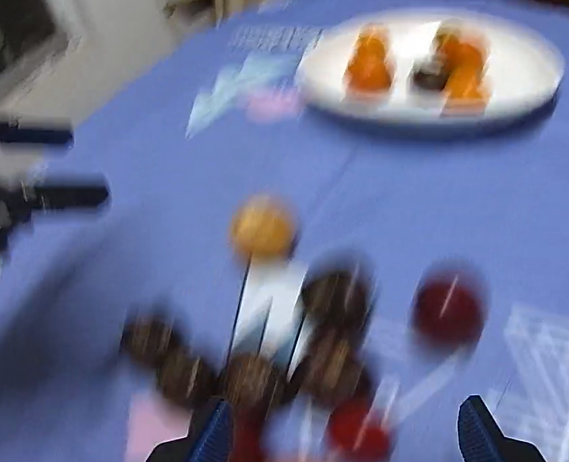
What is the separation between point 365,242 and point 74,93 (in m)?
1.364

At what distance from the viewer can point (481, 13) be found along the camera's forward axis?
50.6 centimetres

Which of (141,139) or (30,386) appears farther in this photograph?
(141,139)

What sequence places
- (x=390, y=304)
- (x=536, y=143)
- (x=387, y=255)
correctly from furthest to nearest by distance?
1. (x=536, y=143)
2. (x=387, y=255)
3. (x=390, y=304)

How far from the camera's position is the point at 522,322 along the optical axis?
190mm

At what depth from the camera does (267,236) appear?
0.814 ft

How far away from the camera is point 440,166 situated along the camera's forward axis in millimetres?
289

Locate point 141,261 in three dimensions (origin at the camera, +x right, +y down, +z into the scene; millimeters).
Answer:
(-110, 20, 305)

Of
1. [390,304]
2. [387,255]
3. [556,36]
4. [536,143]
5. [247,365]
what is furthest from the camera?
[556,36]

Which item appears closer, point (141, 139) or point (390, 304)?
point (390, 304)

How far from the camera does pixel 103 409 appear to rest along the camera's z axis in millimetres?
224

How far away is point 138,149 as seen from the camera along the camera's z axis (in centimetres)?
43.4

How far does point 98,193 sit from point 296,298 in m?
0.127

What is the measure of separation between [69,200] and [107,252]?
153 mm

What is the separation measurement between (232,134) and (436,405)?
30.5 cm

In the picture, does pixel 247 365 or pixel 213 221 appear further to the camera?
pixel 213 221

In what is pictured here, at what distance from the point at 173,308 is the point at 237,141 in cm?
17.9

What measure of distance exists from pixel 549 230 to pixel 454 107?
0.430 feet

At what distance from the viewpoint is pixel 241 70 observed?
501mm

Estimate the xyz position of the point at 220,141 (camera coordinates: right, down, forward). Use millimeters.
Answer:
(-62, -87, 390)

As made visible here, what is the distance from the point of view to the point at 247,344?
23.0 centimetres

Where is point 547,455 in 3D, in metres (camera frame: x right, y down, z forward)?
(0.118, 0.099, 0.140)

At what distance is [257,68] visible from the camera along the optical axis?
1.627 feet
